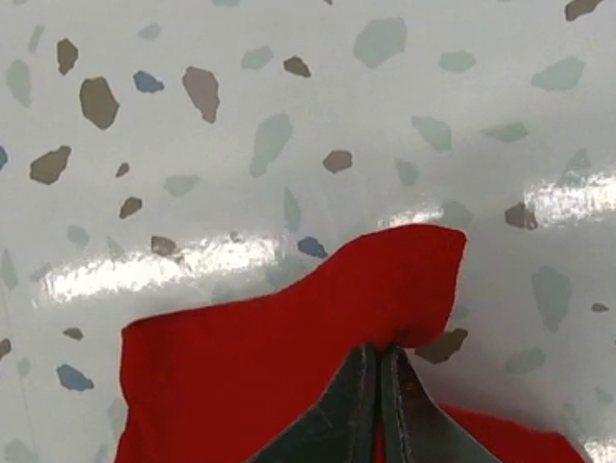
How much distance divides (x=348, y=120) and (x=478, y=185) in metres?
0.050

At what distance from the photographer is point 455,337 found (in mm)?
223

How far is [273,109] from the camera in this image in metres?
0.237

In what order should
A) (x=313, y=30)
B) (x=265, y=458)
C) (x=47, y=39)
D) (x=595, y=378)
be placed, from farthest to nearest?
1. (x=47, y=39)
2. (x=313, y=30)
3. (x=595, y=378)
4. (x=265, y=458)

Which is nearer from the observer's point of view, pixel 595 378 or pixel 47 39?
pixel 595 378

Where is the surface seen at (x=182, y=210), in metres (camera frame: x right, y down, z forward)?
(-0.045, -0.007, 0.247)

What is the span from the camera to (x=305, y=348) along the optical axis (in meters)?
0.235

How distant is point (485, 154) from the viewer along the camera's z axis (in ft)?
0.717

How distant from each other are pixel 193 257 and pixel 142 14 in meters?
0.088

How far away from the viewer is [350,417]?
9.8 centimetres

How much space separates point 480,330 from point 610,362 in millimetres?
45

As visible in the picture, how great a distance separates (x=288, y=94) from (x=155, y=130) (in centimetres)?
5.1

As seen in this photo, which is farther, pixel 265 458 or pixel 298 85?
pixel 298 85

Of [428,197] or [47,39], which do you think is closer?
[428,197]

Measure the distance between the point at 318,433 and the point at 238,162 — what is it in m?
0.160

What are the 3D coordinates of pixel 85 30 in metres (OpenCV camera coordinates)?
(-0.079, -0.072, 0.253)

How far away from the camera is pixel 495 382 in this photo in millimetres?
220

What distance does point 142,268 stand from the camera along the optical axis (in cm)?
25.2

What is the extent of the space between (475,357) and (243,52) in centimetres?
13.4

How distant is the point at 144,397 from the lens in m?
0.251

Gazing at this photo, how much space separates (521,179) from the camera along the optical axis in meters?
0.216

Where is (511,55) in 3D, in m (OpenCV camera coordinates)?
(0.068, -0.058, 0.215)

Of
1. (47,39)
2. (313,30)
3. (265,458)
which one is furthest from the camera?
(47,39)
